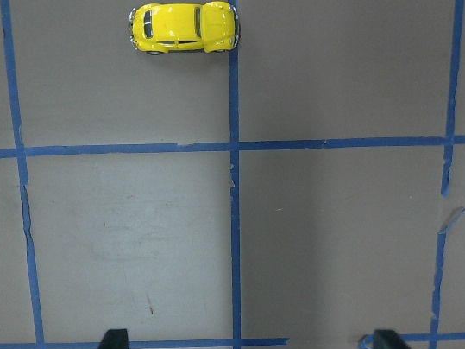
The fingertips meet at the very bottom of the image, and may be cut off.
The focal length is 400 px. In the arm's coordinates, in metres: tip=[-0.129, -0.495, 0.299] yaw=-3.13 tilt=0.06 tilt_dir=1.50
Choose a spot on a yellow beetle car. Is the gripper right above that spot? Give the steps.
Yellow beetle car: at (165, 28)
Where the gripper would land: (228, 200)
Gap right in the image ~ -0.062 m
Gap up in the image ~ 0.182 m
Image right, in the arm's axes = (cos(yaw), sin(yaw)) = (cos(-3.13), sin(-3.13)) = (-1.000, -0.012)
Image up, in the arm's axes = (-sin(yaw), cos(yaw)) = (0.012, -1.000)
Move = gap right * image right + gap up * image up = -0.062 * (-1.000, -0.012) + 0.182 * (0.012, -1.000) = (0.064, -0.181) m
Target = tip + move = (-0.129, -0.495) + (0.064, -0.181) = (-0.065, -0.676) m
Length of the move = sqrt(0.064**2 + (-0.181)**2) = 0.192 m
Lined up (within 0.02 m)? 0.192 >= 0.02, so no
